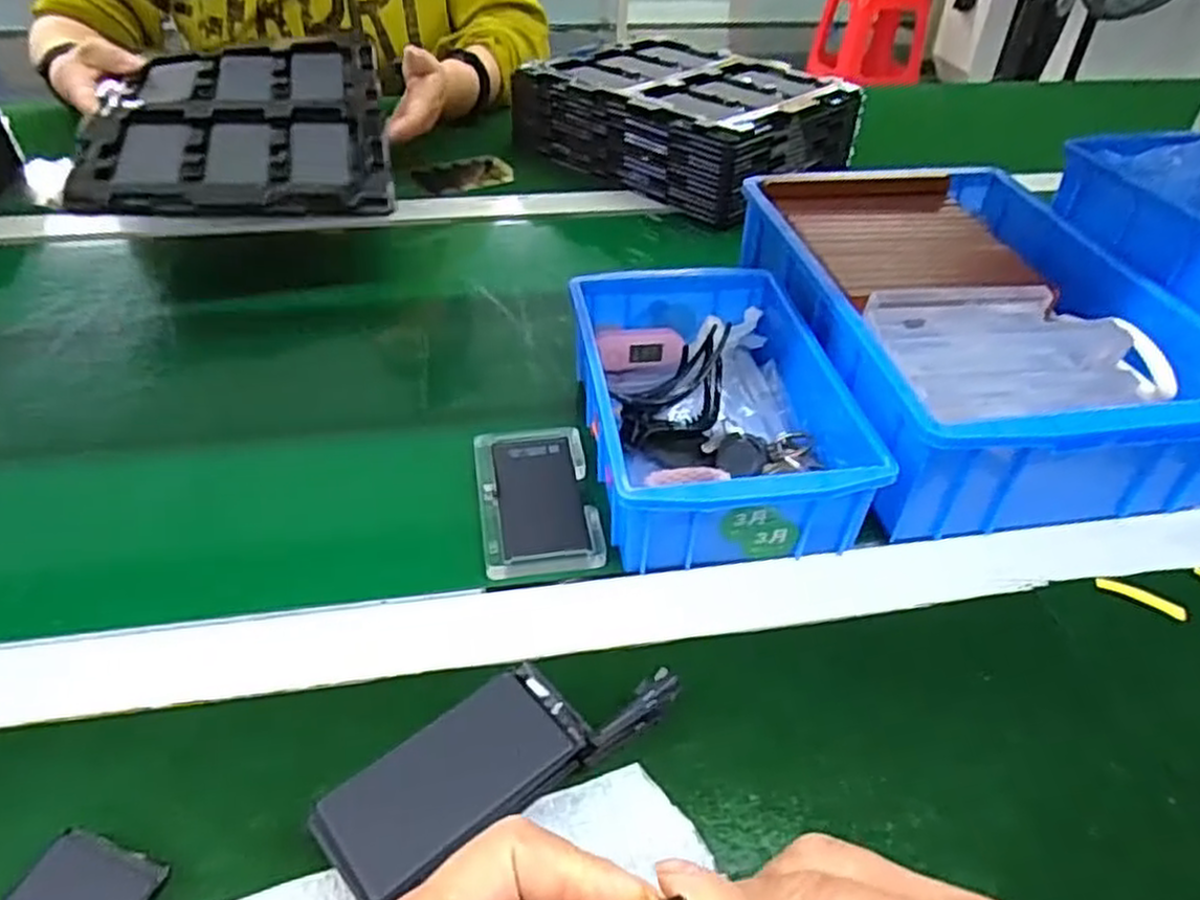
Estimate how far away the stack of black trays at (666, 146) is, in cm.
78.6
